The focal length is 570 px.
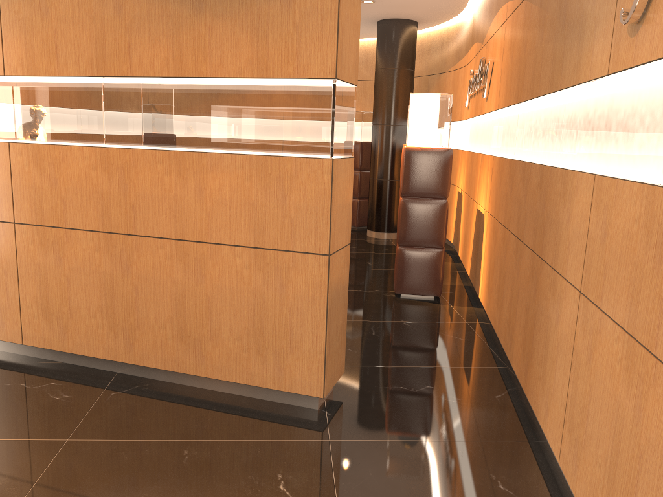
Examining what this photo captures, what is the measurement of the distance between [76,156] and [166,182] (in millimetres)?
641

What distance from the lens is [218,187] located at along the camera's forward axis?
323cm

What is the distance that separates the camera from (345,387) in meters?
3.64

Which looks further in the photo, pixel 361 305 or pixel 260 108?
pixel 361 305

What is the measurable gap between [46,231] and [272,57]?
186cm

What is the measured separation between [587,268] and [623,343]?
19.8 inches

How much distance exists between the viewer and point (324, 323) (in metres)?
3.17

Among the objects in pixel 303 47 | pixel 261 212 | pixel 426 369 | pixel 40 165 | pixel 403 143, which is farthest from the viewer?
pixel 403 143

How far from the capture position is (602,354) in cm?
221

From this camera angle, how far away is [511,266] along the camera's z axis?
404cm

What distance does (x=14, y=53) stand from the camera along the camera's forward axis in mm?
3491

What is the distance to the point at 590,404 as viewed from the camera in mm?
2308

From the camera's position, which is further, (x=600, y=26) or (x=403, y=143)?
(x=403, y=143)

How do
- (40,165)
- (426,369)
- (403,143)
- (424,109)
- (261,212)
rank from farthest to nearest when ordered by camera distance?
1. (403,143)
2. (424,109)
3. (426,369)
4. (40,165)
5. (261,212)

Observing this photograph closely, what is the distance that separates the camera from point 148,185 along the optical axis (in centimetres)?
336

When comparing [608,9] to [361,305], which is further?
[361,305]

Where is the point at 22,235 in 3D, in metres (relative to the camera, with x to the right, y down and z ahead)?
(-1.99, -0.09, 3.71)

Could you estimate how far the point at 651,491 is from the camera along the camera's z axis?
1.75 metres

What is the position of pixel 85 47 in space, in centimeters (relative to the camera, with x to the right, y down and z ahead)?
(-143, -117, 333)

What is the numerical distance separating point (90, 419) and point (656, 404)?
2717 millimetres

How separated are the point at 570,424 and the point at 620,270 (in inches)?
32.9

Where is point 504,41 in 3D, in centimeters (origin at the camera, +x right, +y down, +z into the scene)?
(149, -179, 496)

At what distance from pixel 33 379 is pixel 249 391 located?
4.51ft
